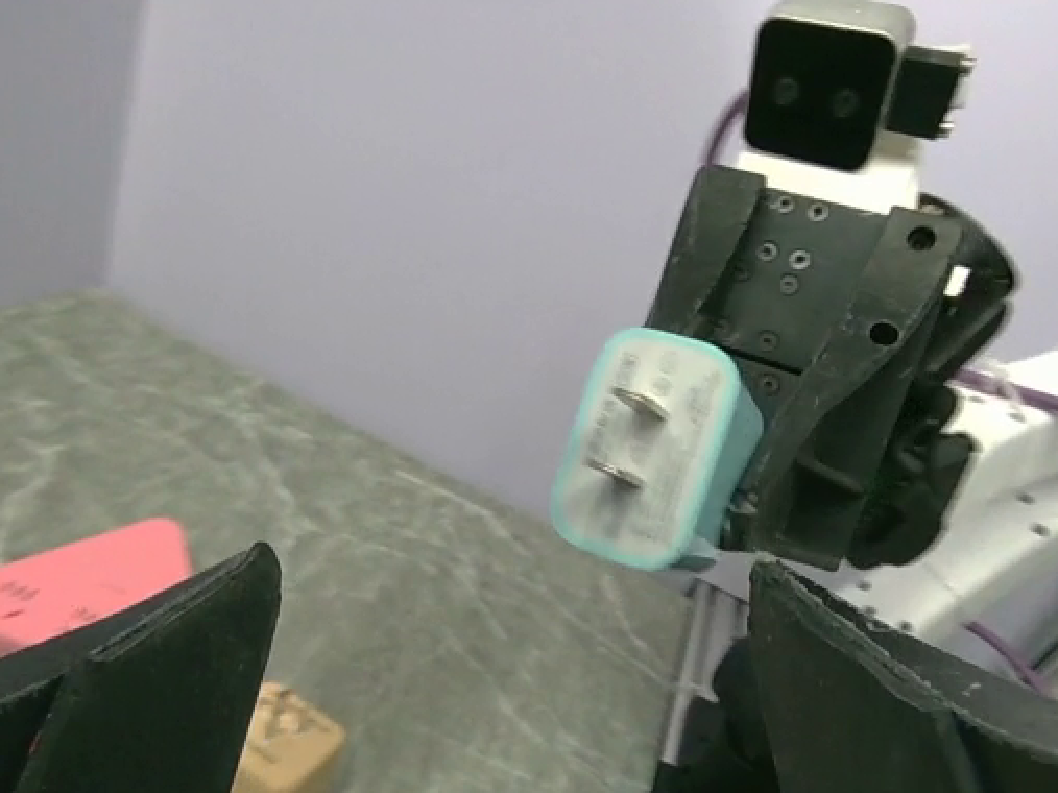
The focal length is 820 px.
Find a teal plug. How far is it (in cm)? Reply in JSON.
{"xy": [668, 424], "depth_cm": 14.6}
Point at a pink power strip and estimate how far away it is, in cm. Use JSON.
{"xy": [7, 608], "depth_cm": 44.2}
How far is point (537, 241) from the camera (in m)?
0.734
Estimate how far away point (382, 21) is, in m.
0.702
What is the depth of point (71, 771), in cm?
8.4
